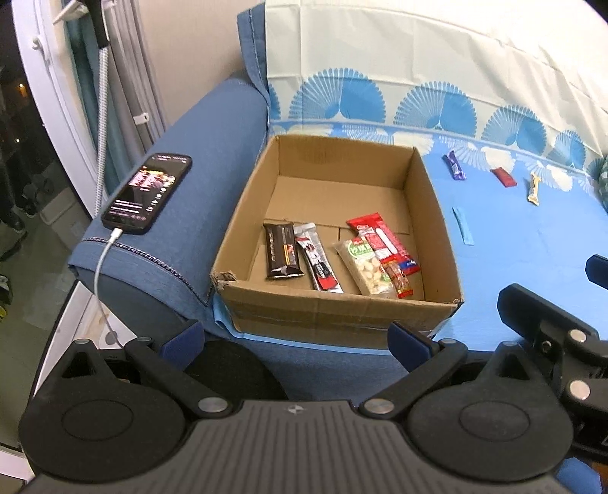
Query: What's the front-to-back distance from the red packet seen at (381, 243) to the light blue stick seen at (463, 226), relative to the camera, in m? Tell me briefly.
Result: 0.074m, approximately.
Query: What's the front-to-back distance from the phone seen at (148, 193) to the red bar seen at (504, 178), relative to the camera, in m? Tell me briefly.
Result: 0.272m, approximately.
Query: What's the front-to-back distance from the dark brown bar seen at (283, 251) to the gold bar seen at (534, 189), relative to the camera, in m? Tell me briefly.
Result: 0.126m, approximately.
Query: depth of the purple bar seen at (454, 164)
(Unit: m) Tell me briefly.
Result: Depth: 0.608m.
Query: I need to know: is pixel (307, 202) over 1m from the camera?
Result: No.
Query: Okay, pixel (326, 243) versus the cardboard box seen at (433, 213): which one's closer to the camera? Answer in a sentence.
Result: It's the cardboard box seen at (433, 213).
